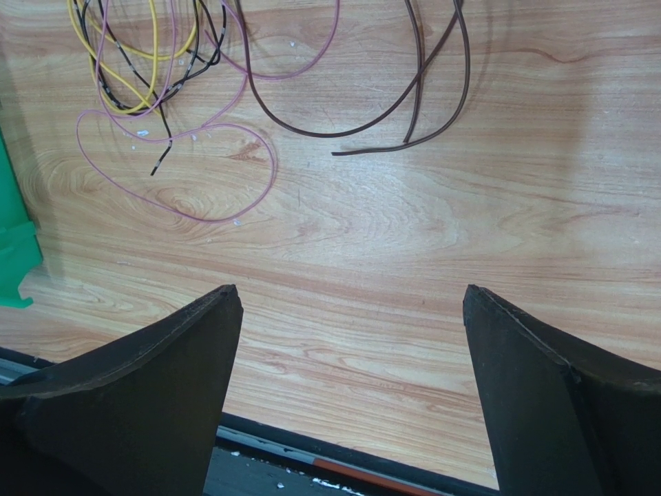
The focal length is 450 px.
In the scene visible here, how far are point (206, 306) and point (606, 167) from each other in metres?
0.17

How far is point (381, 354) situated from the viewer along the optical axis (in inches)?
10.45

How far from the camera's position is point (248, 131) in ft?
0.79

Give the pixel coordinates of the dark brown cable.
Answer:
(372, 119)

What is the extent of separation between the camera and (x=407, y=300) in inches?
9.60

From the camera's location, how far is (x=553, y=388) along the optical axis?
3.11 inches

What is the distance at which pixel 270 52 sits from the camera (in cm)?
22.1

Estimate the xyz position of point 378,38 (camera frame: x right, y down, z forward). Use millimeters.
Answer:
(22, -94, 198)

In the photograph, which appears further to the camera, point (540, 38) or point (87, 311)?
point (87, 311)

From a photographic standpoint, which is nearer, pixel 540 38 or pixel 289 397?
pixel 540 38

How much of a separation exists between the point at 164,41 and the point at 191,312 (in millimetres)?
188

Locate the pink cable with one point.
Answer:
(228, 212)

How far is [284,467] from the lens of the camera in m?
0.34

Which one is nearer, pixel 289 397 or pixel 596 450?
pixel 596 450

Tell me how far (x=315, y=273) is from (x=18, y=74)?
0.767 feet

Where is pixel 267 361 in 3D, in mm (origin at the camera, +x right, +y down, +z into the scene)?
(-43, 77, 305)

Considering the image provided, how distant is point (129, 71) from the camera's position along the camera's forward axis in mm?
260

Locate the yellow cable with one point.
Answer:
(155, 62)

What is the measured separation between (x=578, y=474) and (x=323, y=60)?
0.639 feet

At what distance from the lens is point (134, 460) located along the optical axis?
3.20 inches
